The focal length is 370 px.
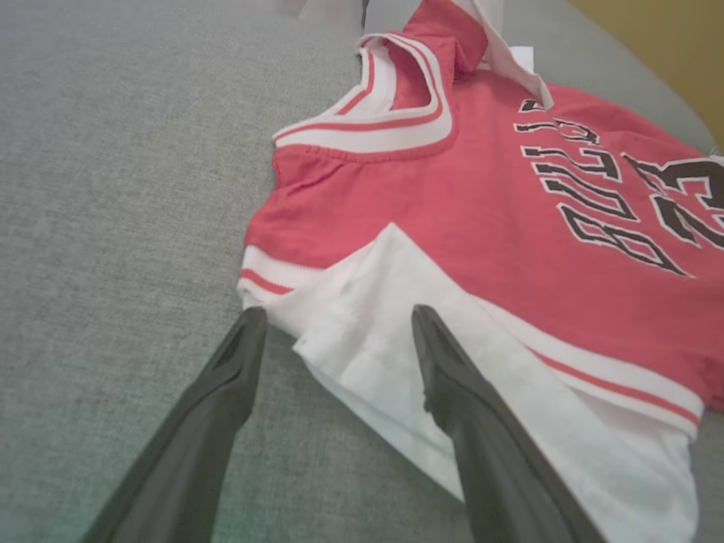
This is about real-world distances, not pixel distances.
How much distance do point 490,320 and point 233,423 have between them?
82 millimetres

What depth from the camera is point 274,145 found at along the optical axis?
6.54 inches

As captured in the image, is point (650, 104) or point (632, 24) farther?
point (632, 24)

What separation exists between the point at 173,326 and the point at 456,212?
0.114 meters

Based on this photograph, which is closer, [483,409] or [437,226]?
[483,409]

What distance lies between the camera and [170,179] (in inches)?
5.39

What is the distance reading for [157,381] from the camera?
96 millimetres

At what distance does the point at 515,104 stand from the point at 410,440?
0.243m

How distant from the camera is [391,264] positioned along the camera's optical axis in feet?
0.398

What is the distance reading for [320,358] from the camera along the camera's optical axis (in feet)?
0.329

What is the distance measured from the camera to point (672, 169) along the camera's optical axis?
25.8cm

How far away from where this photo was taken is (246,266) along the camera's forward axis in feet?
0.388

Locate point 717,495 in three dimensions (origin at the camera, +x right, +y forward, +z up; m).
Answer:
(0.125, 0.126, -0.078)

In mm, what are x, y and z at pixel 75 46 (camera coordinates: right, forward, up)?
(-147, 179, 117)

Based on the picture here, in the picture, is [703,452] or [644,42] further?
[644,42]

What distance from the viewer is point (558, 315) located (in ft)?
0.468

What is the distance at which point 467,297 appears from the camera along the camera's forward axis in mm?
122

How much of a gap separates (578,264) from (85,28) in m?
0.284

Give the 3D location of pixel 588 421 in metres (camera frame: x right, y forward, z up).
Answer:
(0.065, 0.107, -0.043)

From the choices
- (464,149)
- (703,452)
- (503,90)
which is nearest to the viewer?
(703,452)

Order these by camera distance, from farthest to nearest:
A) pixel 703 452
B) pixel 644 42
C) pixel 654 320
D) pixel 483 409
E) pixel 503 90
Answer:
pixel 644 42 > pixel 503 90 > pixel 654 320 > pixel 703 452 > pixel 483 409

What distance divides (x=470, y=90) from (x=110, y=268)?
0.235 metres

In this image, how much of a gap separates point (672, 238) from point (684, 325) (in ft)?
0.215
